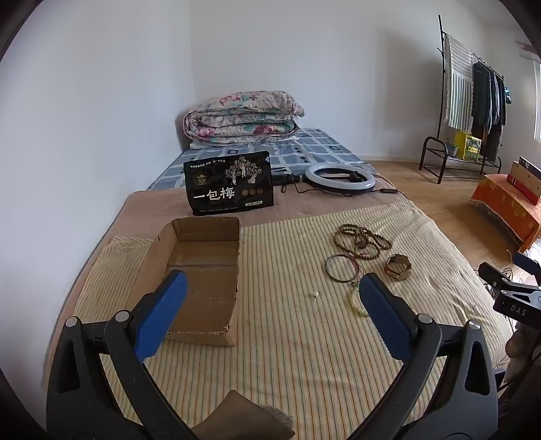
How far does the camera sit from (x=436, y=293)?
29.2cm

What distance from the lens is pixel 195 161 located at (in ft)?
1.695

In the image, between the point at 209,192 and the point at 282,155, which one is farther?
the point at 282,155

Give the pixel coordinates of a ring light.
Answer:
(339, 179)

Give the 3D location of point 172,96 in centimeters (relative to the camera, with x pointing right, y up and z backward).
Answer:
(-59.0, 70.4, -100.9)

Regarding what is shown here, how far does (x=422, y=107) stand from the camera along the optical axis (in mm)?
1538

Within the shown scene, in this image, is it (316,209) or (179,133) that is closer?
(316,209)

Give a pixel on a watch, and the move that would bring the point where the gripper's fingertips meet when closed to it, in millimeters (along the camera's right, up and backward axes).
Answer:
[398, 267], offset (267, -77, -235)

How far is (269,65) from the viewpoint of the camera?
1.366 meters

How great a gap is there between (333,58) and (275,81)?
0.550 meters

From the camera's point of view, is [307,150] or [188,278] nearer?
[188,278]

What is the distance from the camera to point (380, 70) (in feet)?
4.518

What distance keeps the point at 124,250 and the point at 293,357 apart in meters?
0.449

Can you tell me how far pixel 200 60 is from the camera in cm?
127.6

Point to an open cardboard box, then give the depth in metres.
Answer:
(202,267), 0.389 metres

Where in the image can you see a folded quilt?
(242, 114)

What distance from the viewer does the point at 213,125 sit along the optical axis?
3.780 feet

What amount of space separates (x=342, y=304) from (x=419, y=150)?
2.310 meters

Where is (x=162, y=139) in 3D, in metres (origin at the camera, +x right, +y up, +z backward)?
(-0.566, 0.387, -0.933)

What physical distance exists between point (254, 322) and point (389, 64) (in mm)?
2179

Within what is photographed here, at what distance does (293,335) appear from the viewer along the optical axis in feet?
0.896

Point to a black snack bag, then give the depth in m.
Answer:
[228,184], 0.549 m

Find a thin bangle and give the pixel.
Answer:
(343, 267)
